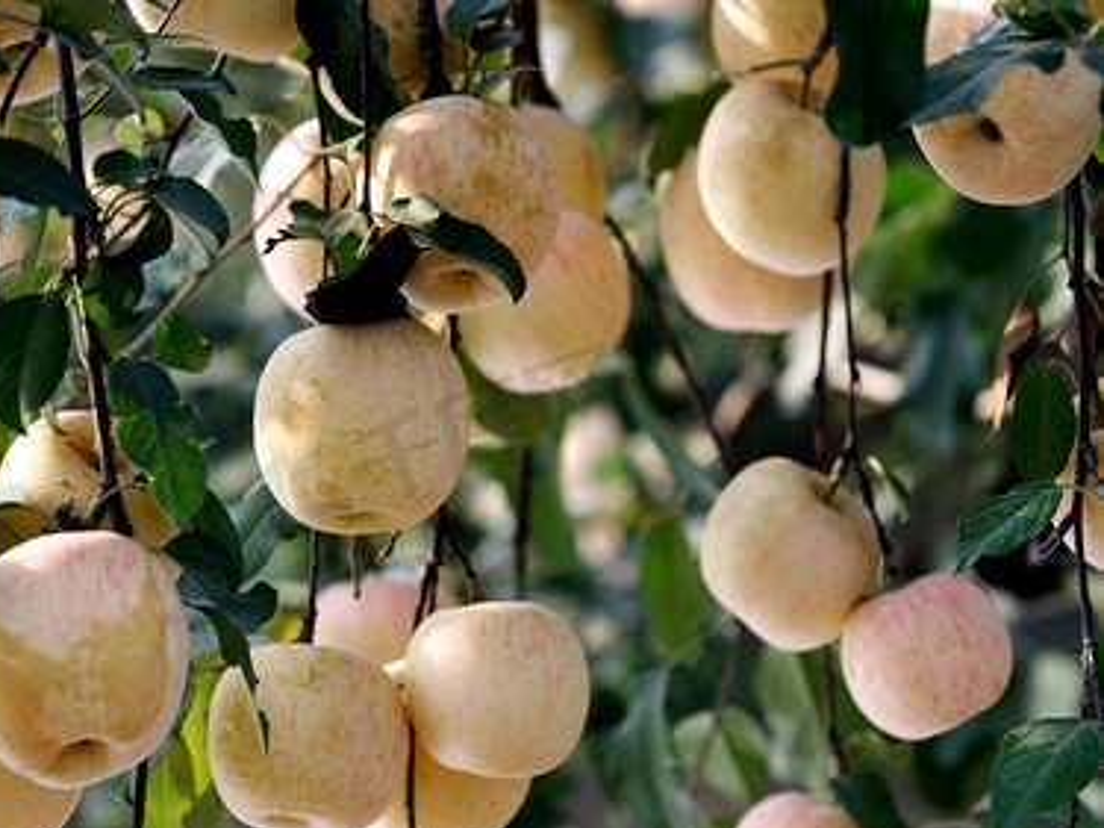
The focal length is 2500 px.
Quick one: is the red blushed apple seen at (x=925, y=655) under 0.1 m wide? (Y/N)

Y

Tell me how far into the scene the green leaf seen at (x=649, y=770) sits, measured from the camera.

About 127 cm from the camera.

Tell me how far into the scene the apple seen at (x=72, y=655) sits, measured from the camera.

It's roughly 79 cm from the lens.

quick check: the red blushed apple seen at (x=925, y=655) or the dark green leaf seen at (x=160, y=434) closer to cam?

The dark green leaf is closer to the camera.

